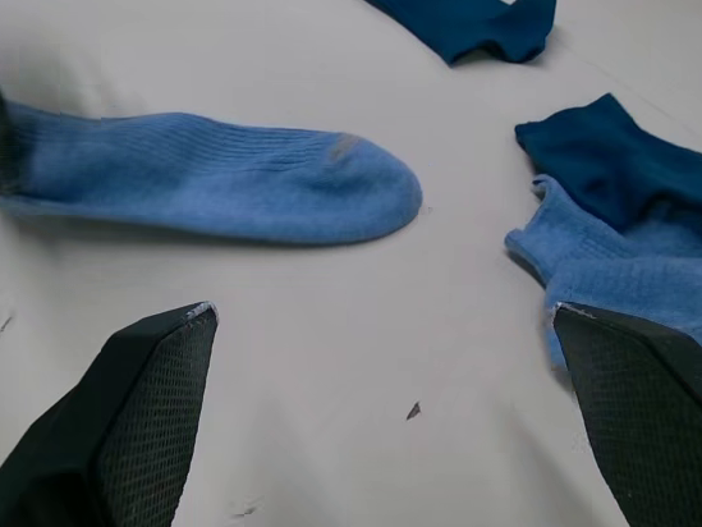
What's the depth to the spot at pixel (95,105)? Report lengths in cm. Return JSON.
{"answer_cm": 26.2}
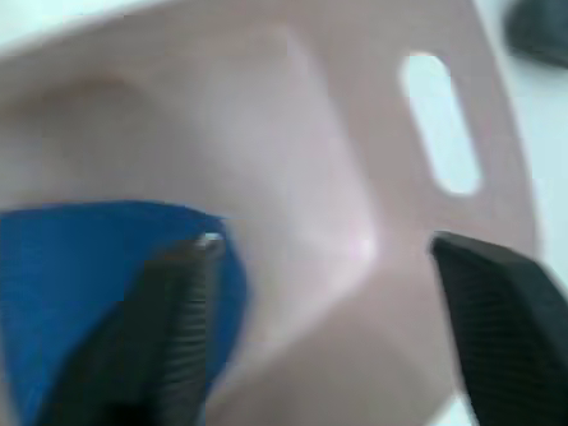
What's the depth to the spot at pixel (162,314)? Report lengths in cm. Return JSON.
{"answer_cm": 6.8}
